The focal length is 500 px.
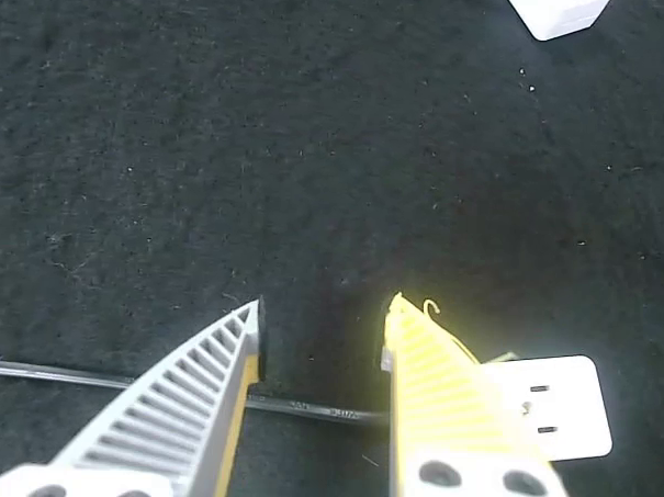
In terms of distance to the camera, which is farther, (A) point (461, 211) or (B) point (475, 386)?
(A) point (461, 211)

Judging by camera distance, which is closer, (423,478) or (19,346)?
(423,478)

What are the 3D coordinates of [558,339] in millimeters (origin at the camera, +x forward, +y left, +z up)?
(180, -80, -32)

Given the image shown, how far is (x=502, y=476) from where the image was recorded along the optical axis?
73mm

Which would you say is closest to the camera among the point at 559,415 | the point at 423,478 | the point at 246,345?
the point at 423,478

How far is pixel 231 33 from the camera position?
205mm

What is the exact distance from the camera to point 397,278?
0.589ft

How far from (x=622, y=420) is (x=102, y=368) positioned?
17.4cm

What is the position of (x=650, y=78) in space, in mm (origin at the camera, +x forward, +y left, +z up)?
(224, -140, 75)

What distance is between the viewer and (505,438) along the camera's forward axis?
0.267ft

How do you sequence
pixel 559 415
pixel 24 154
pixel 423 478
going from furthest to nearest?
pixel 24 154 > pixel 559 415 > pixel 423 478

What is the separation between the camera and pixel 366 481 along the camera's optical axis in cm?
15.8

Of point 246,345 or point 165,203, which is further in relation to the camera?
point 165,203

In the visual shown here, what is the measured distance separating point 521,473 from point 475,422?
0.01 metres

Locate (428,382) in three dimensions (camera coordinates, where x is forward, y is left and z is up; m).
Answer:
(0.097, -0.019, -0.026)

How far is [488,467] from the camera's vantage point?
75 millimetres

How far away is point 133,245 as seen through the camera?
17.1 cm

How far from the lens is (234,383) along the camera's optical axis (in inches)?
3.91

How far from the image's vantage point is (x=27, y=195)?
0.564ft

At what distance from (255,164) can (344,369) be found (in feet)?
0.27

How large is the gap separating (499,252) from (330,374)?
3.06 inches

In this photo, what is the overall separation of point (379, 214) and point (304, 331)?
5.2 cm

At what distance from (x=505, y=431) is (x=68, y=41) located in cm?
20.7
